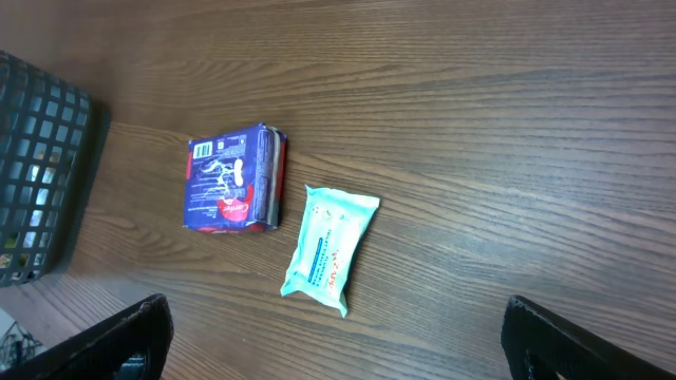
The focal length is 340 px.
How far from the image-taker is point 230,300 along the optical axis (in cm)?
44.5

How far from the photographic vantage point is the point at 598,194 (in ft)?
0.949

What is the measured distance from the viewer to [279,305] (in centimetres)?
41.1

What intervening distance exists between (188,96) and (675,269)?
0.615 m

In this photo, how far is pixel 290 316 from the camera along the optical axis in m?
0.401

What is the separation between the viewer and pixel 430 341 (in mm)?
329

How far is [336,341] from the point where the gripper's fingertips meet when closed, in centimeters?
30.6

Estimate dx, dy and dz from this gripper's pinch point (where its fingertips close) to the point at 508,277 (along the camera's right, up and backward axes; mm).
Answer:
(158, -46, -214)

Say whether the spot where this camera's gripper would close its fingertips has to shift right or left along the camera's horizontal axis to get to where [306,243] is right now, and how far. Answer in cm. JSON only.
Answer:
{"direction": "left", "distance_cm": 3.0}

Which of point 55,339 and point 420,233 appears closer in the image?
point 420,233

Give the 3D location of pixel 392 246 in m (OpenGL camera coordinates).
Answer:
(0.061, -0.061, -0.362)

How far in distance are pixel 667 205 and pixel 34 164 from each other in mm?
784

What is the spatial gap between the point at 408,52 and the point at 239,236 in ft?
1.025

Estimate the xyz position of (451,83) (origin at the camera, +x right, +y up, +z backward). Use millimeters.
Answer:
(124, 111, -363)

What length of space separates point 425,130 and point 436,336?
0.208 meters

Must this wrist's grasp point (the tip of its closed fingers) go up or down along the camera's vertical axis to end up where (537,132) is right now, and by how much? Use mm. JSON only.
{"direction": "up", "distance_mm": 87}

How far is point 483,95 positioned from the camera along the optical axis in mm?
347

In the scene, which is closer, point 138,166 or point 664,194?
point 664,194

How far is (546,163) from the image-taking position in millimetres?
311

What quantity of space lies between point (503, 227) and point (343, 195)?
160 mm

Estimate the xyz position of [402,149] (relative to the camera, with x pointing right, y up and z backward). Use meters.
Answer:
(0.074, 0.043, -0.375)

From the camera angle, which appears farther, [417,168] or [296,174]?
[296,174]

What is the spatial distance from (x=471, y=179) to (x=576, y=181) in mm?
86

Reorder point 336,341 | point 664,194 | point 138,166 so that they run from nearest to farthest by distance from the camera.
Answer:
point 664,194
point 336,341
point 138,166

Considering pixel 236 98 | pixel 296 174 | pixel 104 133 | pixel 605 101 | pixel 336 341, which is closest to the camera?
pixel 605 101

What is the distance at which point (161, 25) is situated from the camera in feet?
2.046

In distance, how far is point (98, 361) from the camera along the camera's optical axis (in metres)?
0.068
